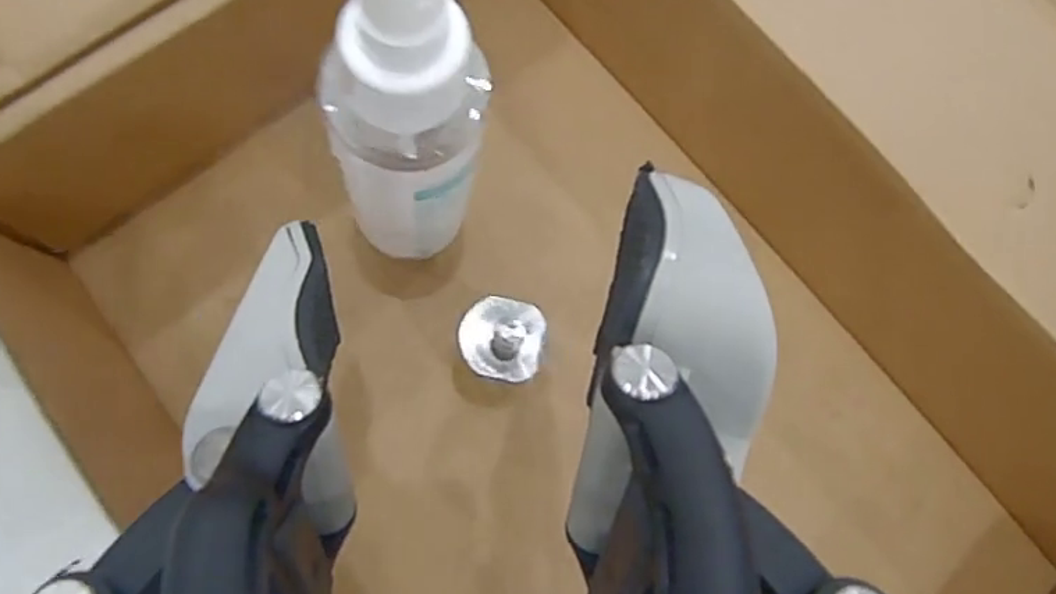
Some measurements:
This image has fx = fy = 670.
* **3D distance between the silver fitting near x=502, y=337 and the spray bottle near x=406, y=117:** 2.9 in
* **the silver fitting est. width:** 1.0 in
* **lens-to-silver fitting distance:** 7.3 in
